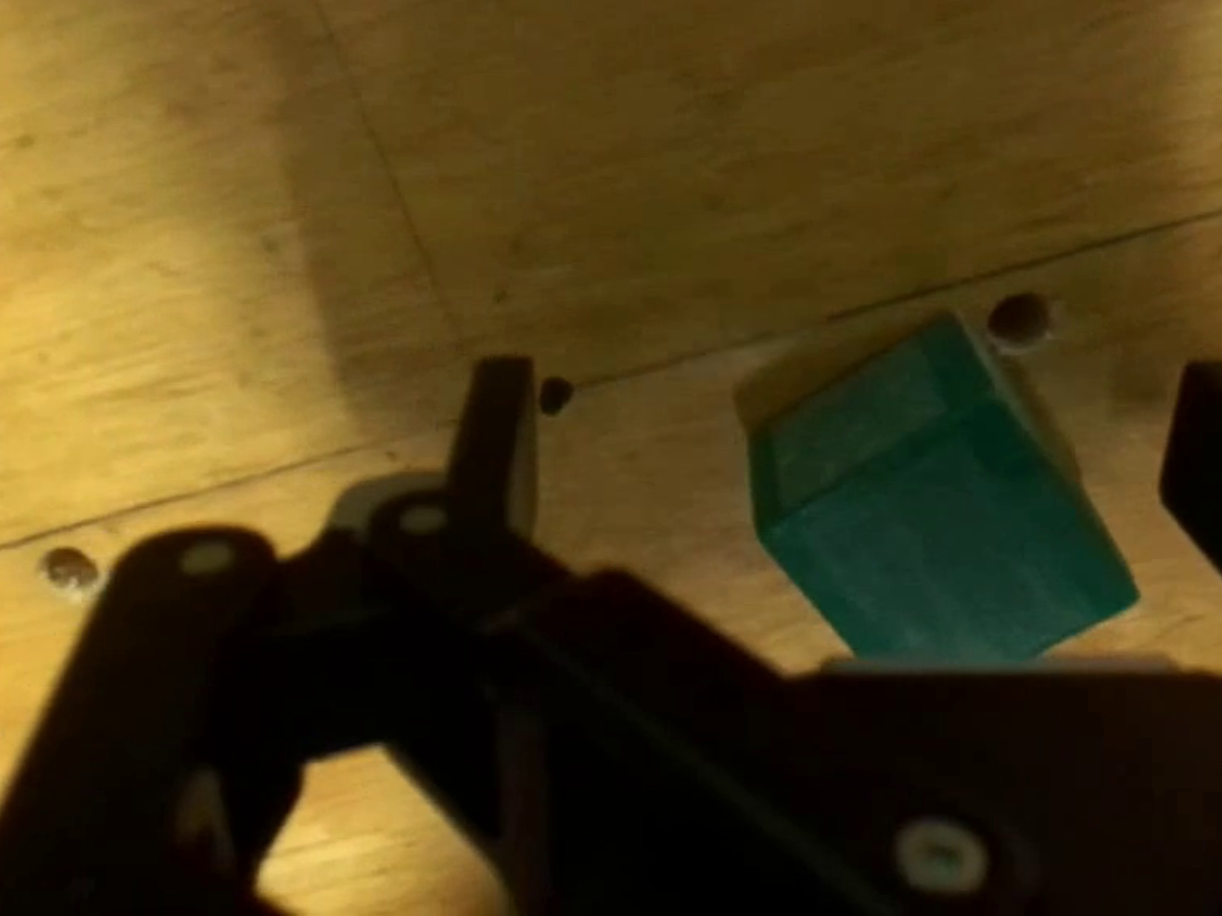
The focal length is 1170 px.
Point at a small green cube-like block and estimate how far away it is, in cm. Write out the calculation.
Location: (929, 528)
Opposite edges: (809, 595), (1055, 448)
Size in the image = √((1055 − 809)² + (595 − 448)²) = 287 px
True size ≈ 3.5 cm
Distance from the camera = focal length × true size / size in the image = 1170 × 3.5 / 287 = 14.3 cm
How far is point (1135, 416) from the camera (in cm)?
16.9
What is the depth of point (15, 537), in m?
0.184
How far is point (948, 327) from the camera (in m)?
0.160
